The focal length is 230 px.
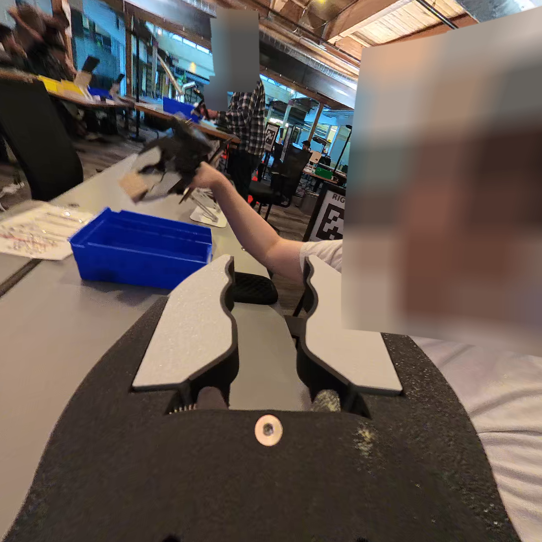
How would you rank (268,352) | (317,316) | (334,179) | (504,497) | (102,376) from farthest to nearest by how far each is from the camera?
(334,179) > (268,352) > (504,497) > (317,316) > (102,376)

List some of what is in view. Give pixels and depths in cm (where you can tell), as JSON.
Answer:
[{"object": "blue bin", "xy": [141, 249]}, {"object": "black chair armrest", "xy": [253, 288], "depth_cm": 65.9}, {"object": "cube", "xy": [133, 185], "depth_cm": 43.4}, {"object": "white stand", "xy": [209, 215], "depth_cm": 108.7}, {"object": "grey table", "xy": [73, 337], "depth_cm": 39.9}]

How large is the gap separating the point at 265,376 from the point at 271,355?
55 mm

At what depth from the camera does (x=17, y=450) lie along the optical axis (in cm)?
26.8

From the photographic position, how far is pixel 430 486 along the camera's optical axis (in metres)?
0.04

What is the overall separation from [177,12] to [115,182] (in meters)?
5.65

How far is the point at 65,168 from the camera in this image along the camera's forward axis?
1.15 meters

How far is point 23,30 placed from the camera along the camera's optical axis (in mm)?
3414

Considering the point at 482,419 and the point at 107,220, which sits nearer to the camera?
the point at 482,419

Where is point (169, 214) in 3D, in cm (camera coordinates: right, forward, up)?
(-45.7, 102.1, 25.3)

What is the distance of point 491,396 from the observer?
257mm

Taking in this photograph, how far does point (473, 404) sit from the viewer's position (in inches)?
10.41

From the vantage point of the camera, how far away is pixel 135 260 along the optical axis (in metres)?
0.51

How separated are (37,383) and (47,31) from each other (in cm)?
610.6

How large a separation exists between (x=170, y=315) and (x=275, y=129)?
11.152ft

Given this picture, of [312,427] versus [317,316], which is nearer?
[312,427]

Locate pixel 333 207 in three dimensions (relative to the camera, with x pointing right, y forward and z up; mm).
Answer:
(247, 903, 253)

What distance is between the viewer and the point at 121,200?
0.99 m
